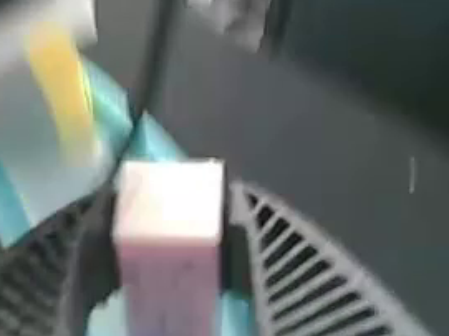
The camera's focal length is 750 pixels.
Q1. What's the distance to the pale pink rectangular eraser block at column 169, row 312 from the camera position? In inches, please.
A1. 5.2 in

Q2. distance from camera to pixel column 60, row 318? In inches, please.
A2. 3.8 in

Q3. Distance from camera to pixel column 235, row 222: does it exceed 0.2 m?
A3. no

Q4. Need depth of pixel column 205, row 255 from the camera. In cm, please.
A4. 12.3 cm

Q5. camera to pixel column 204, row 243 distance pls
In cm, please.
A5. 12.2 cm

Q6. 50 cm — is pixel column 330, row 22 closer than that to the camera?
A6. no

